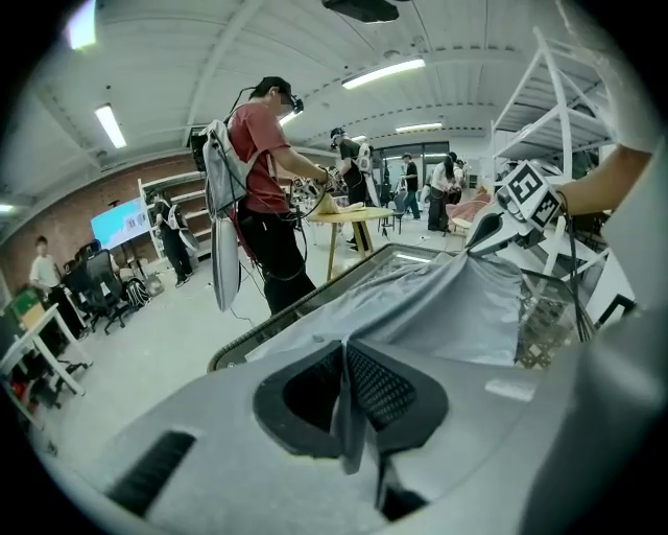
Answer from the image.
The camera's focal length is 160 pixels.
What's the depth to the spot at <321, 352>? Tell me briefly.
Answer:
Its depth is about 0.3 ft.
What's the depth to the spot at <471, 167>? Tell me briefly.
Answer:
Its depth is about 11.5 ft.
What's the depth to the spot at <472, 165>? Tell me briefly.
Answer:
Its depth is about 11.4 ft.
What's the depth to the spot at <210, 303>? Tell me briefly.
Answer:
Its depth is about 4.8 ft.
